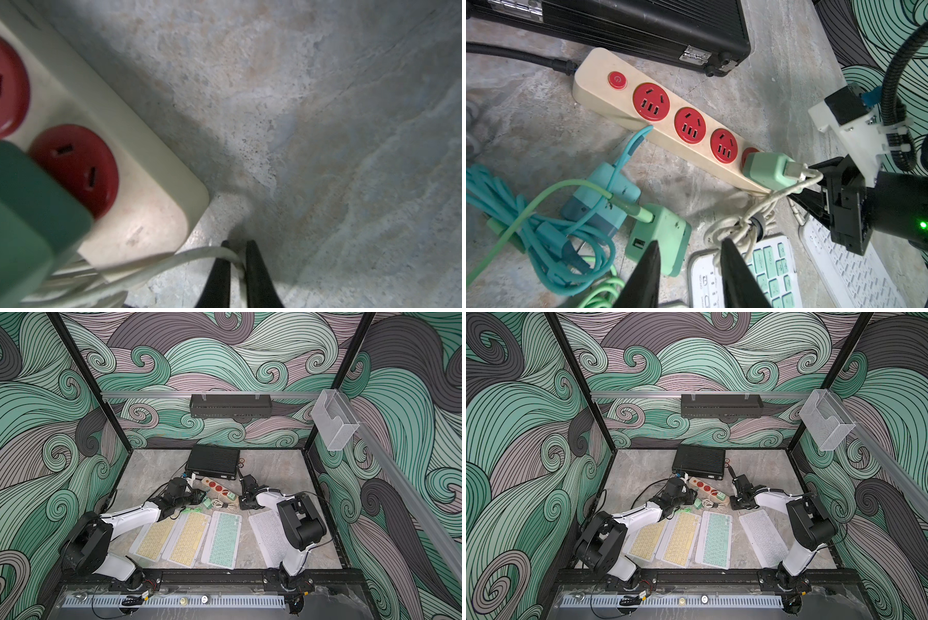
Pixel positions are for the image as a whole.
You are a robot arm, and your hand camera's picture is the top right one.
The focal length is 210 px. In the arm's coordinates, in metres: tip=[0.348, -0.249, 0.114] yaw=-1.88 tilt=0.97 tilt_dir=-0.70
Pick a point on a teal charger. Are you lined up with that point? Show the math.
Teal charger: at (612, 216)
Going straight down, the gripper lands at: (643, 236)
Offset right in the picture ~ -0.023 m
Offset up in the picture ~ 0.014 m
Picture right, in the arm's axes = (cos(yaw), sin(yaw)) = (cos(-1.88), sin(-1.88)) = (-0.304, -0.953)
Picture up, in the arm's axes = (-sin(yaw), cos(yaw)) = (0.953, -0.304)
Move = offset right * picture right + offset up * picture up = -0.023 * (-0.304, -0.953) + 0.014 * (0.953, -0.304) = (0.020, 0.018) m
Goal = tip + move = (0.348, -0.249) + (0.020, 0.018) = (0.368, -0.231) m
Length of the move = sqrt(0.020**2 + 0.018**2) = 0.027 m
Lined up (within 0.02 m)? 0.027 >= 0.02, so no
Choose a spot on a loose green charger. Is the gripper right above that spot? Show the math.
Loose green charger: at (665, 236)
Going straight down, the gripper lands at: (643, 236)
Offset right in the picture ~ 0.015 m
Offset up in the picture ~ -0.001 m
Picture right, in the arm's axes = (cos(yaw), sin(yaw)) = (cos(-1.88), sin(-1.88)) = (-0.304, -0.953)
Picture up, in the arm's axes = (-sin(yaw), cos(yaw)) = (0.953, -0.304)
Move = offset right * picture right + offset up * picture up = 0.015 * (-0.304, -0.953) + (-0.001) * (0.953, -0.304) = (-0.006, -0.014) m
Goal = tip + move = (0.348, -0.249) + (-0.006, -0.014) = (0.342, -0.263) m
Length of the move = sqrt((-0.006)**2 + (-0.014)**2) = 0.015 m
Lined up (within 0.02 m)? 0.015 < 0.02, so yes
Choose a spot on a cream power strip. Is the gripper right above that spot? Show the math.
Cream power strip: at (656, 120)
Going straight down, the gripper lands at: (643, 236)
Offset right in the picture ~ 0.003 m
Offset up in the picture ~ 0.091 m
Picture right, in the arm's axes = (cos(yaw), sin(yaw)) = (cos(-1.88), sin(-1.88)) = (-0.304, -0.953)
Picture up, in the arm's axes = (-sin(yaw), cos(yaw)) = (0.953, -0.304)
Move = offset right * picture right + offset up * picture up = 0.003 * (-0.304, -0.953) + 0.091 * (0.953, -0.304) = (0.086, -0.031) m
Goal = tip + move = (0.348, -0.249) + (0.086, -0.031) = (0.434, -0.280) m
Length of the move = sqrt(0.086**2 + (-0.031)**2) = 0.091 m
Lined up (within 0.02 m)? 0.091 >= 0.02, so no
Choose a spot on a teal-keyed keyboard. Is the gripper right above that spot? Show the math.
Teal-keyed keyboard: at (769, 262)
Going straight down, the gripper lands at: (643, 236)
Offset right in the picture ~ 0.161 m
Offset up in the picture ~ -0.033 m
Picture right, in the arm's axes = (cos(yaw), sin(yaw)) = (cos(-1.88), sin(-1.88)) = (-0.304, -0.953)
Picture up, in the arm's axes = (-sin(yaw), cos(yaw)) = (0.953, -0.304)
Move = offset right * picture right + offset up * picture up = 0.161 * (-0.304, -0.953) + (-0.033) * (0.953, -0.304) = (-0.080, -0.143) m
Goal = tip + move = (0.348, -0.249) + (-0.080, -0.143) = (0.268, -0.392) m
Length of the move = sqrt((-0.080)**2 + (-0.143)**2) = 0.164 m
Lined up (within 0.02 m)? 0.164 >= 0.02, so no
